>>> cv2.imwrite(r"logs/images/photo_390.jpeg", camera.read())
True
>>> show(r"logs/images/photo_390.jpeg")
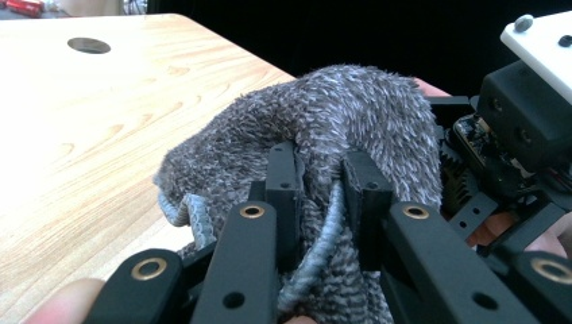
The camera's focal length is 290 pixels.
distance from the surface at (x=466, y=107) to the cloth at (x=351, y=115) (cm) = 11.8
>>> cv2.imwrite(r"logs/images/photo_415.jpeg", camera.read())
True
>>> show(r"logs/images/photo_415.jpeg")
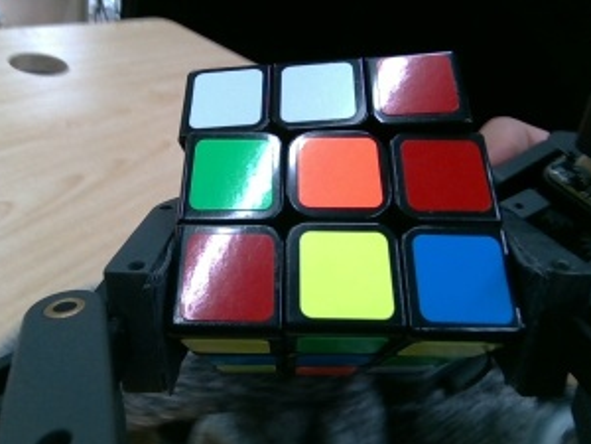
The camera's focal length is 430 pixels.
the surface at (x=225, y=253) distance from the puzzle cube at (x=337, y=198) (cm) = 2.5
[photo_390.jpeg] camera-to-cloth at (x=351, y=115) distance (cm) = 10.8
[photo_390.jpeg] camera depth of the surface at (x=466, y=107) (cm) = 18.3
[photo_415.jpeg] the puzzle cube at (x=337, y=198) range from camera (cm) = 8.7
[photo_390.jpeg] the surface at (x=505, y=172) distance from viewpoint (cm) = 15.4
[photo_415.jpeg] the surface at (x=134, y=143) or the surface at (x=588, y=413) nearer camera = surface at (x=588, y=413)
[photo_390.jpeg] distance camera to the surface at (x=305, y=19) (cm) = 98.4
